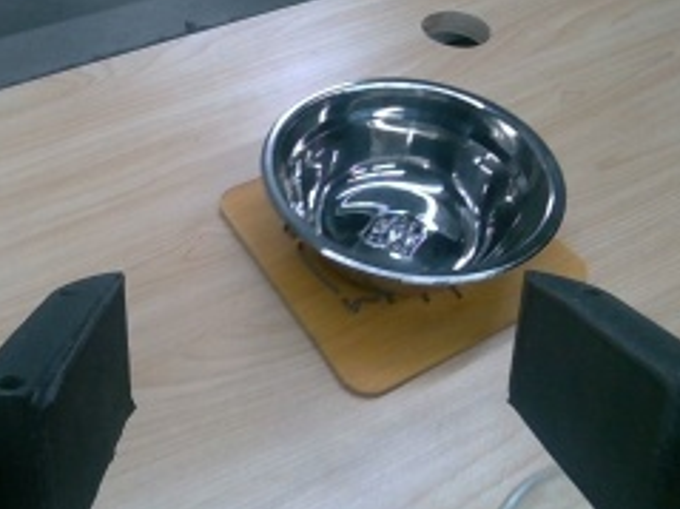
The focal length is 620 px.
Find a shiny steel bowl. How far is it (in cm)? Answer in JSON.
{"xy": [416, 183], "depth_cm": 32.0}
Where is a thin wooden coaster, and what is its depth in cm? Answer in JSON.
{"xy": [385, 334], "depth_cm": 27.8}
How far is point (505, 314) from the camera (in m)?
0.285
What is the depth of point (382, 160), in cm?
32.4
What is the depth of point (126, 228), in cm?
32.1
